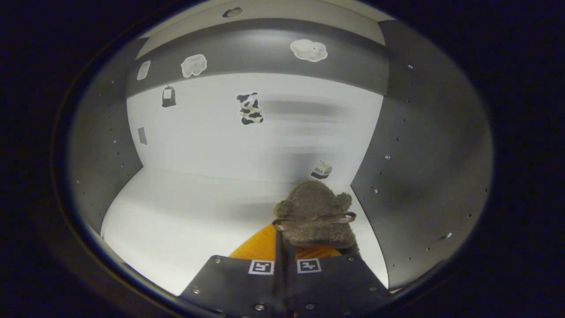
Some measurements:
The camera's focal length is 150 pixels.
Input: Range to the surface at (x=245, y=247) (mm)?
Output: 86 millimetres, roughly.
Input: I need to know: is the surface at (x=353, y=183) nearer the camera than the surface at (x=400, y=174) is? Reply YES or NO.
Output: NO
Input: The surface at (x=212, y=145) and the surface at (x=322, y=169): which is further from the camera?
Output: The surface at (x=322, y=169), by depth.
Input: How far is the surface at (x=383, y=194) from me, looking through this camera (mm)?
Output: 162 millimetres from the camera.
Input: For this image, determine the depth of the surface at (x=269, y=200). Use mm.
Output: About 228 millimetres from the camera.
